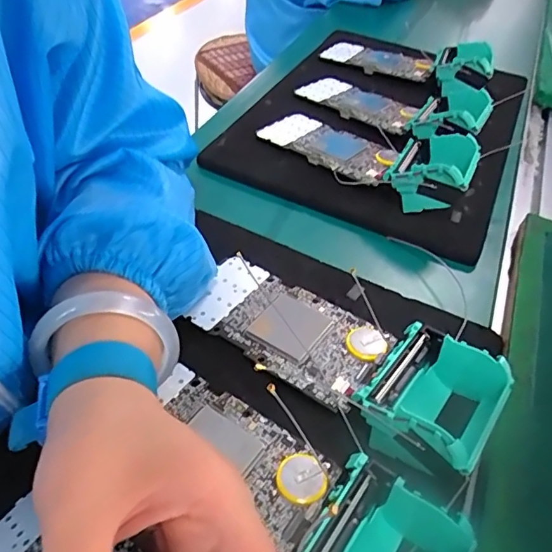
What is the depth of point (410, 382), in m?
0.260
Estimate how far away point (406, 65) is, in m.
0.518
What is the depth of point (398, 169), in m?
0.392
